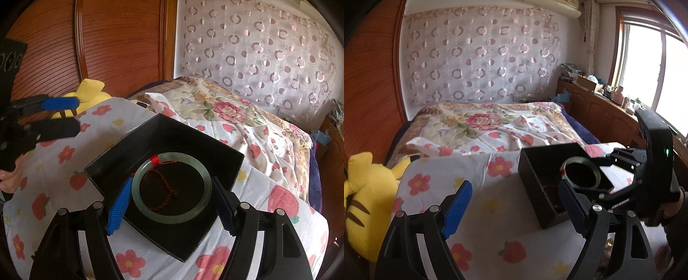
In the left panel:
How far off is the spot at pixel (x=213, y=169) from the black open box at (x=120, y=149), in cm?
12
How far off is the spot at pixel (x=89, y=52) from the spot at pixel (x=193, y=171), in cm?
84
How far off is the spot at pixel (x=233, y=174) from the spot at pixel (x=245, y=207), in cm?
6
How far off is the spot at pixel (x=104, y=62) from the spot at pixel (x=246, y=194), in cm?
93
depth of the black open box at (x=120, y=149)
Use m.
0.15
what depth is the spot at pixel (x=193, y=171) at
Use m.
0.18
